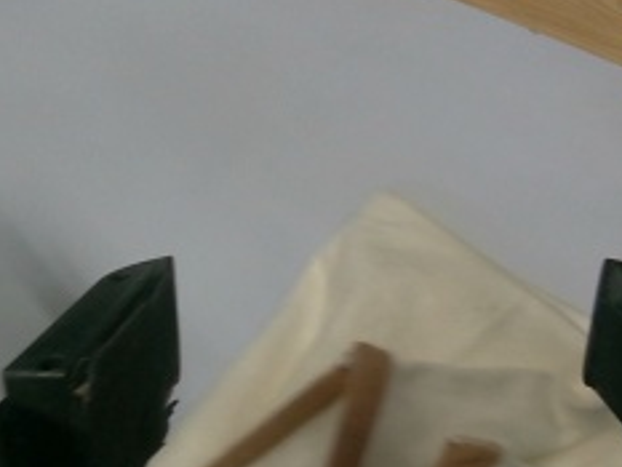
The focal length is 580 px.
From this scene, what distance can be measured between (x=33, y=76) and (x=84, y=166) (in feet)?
0.31

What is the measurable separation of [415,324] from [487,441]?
0.05m

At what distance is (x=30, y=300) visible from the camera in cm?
24.3

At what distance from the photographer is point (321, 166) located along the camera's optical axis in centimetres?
26.7

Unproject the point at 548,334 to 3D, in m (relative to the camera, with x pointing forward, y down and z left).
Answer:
(0.199, 0.036, -0.083)

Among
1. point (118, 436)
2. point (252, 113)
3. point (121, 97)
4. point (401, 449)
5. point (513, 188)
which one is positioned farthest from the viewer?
point (121, 97)

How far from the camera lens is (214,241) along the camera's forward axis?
0.816ft

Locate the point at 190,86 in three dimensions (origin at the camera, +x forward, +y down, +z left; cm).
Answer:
(31.9, -7.9, 6.4)

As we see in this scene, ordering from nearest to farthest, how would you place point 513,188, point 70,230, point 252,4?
point 513,188, point 70,230, point 252,4

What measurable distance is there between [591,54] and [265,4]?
187mm

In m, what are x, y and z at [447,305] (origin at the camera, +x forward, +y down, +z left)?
(0.214, 0.027, -0.051)

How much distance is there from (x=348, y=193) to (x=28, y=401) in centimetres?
20.1

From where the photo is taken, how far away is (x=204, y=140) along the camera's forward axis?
29.0cm

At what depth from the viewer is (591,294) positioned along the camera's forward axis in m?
0.21

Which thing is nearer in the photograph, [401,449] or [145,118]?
[401,449]

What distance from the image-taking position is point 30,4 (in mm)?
396

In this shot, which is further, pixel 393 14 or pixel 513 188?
pixel 393 14

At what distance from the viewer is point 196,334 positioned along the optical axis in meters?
0.22

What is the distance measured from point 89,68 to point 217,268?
0.573 ft

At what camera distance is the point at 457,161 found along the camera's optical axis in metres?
0.26

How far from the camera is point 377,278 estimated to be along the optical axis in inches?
8.89

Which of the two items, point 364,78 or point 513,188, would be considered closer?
point 513,188

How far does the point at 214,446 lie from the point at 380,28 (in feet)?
0.79
